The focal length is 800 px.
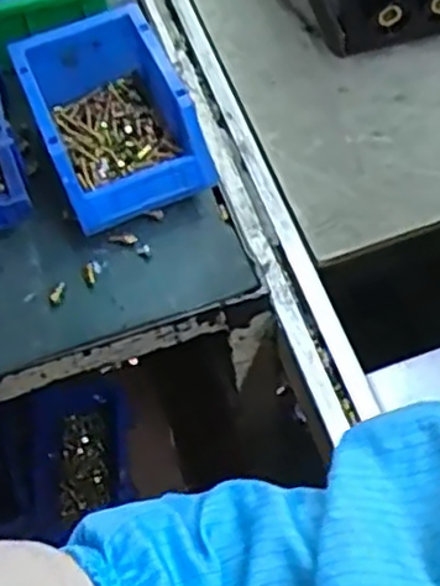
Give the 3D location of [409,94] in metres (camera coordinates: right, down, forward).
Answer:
(0.166, -0.173, 0.690)

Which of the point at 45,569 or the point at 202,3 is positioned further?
the point at 202,3

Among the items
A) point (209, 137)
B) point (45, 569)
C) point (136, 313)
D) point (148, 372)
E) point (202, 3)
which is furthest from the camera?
point (148, 372)

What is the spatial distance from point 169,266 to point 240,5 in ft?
0.98

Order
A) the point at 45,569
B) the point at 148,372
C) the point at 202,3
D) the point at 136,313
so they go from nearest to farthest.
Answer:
1. the point at 45,569
2. the point at 136,313
3. the point at 202,3
4. the point at 148,372

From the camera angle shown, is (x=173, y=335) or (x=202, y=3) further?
(x=202, y=3)

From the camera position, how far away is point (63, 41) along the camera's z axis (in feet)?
2.07

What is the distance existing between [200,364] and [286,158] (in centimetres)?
32.7

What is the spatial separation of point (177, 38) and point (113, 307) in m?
0.31

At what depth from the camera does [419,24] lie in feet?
2.25

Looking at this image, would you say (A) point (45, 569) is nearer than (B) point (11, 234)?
Yes

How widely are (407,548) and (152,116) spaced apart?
0.43 metres

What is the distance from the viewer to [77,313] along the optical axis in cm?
58.1

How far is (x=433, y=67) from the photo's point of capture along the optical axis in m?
0.70

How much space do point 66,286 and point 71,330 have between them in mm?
39

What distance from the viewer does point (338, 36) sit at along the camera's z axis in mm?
722

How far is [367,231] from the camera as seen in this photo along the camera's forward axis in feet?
2.04

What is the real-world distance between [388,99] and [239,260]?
0.23 metres

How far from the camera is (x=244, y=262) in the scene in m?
0.58

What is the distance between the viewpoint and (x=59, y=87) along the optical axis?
66.8cm

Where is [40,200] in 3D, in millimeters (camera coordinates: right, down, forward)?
(-138, -71, 623)

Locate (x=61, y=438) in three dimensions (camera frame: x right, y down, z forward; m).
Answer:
(-0.187, 0.172, 0.953)

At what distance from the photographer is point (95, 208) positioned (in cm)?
58.1
